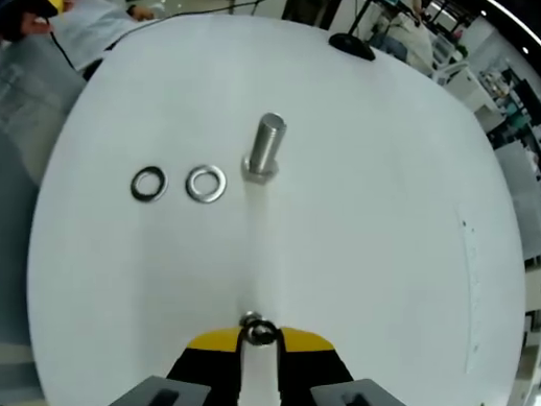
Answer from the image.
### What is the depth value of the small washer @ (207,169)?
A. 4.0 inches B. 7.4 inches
B

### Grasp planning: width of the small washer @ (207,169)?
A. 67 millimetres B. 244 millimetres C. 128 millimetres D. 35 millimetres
D

